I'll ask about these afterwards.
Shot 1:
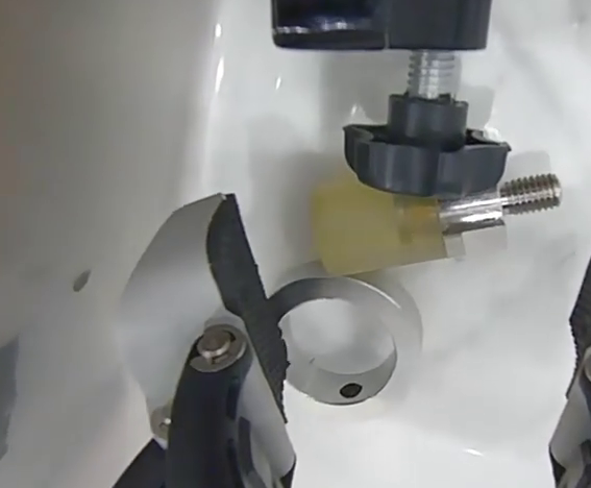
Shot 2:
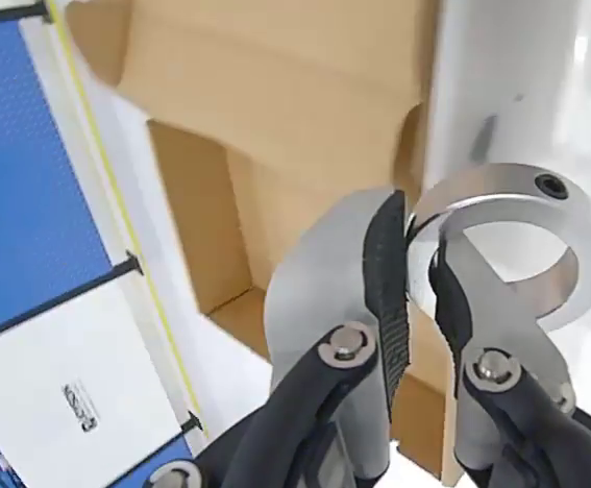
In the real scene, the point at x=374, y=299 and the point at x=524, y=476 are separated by 4.6 centimetres, point to point.
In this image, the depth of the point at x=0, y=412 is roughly 272.9 centimetres.
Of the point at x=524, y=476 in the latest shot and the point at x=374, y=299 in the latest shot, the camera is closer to the point at x=524, y=476 in the latest shot.
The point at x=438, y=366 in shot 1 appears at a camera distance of 15.6 centimetres.
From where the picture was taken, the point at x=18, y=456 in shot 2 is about 286.4 centimetres away.
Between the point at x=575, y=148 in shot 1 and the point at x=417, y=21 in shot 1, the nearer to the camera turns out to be the point at x=417, y=21 in shot 1.
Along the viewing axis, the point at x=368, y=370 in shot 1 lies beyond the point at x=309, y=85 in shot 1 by 3.2 centimetres.
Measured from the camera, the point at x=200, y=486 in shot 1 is 7.5 centimetres away.
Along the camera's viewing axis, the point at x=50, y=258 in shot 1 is 11.3 centimetres out.
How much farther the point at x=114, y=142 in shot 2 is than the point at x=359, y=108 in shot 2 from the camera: 201.7 centimetres.
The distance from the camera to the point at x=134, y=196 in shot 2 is 240.3 centimetres.
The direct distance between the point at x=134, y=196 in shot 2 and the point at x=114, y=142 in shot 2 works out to 25.3 centimetres.
